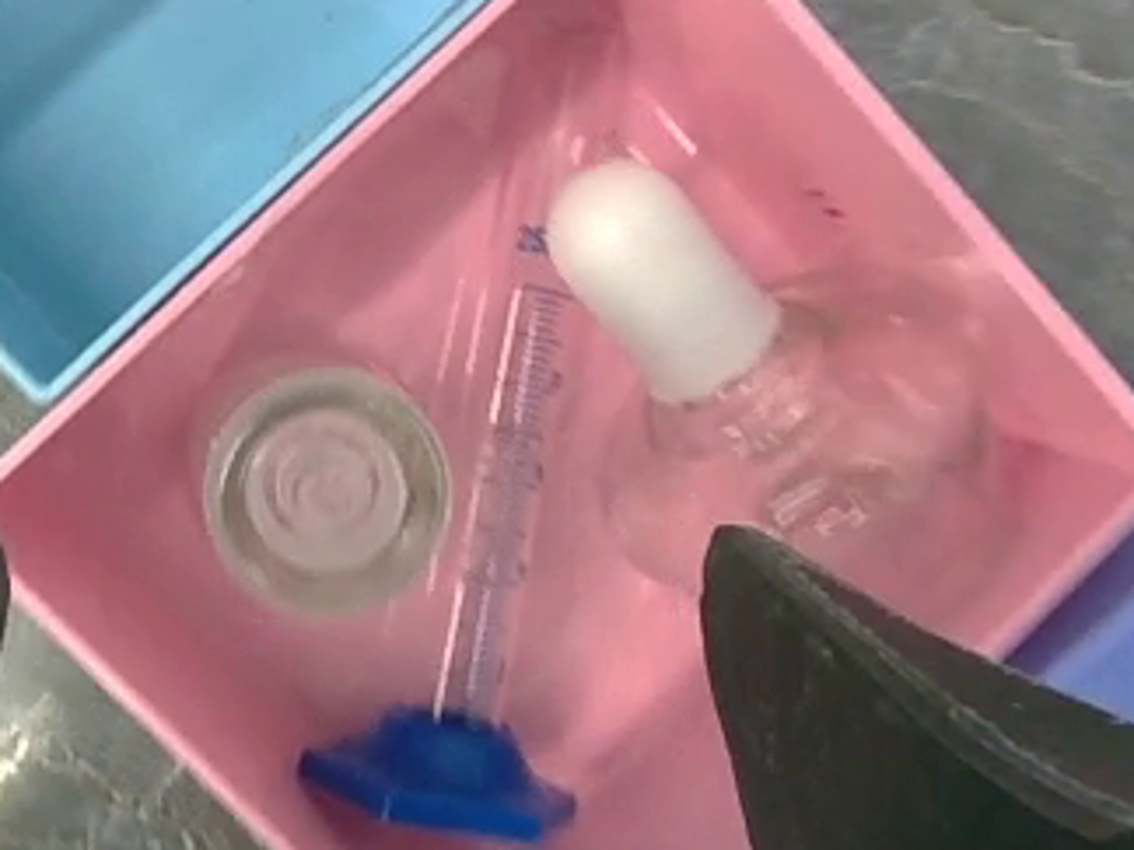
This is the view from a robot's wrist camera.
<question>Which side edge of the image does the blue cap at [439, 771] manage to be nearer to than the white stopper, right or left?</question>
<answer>left</answer>
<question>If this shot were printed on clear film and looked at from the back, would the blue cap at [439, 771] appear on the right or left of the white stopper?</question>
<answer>right</answer>
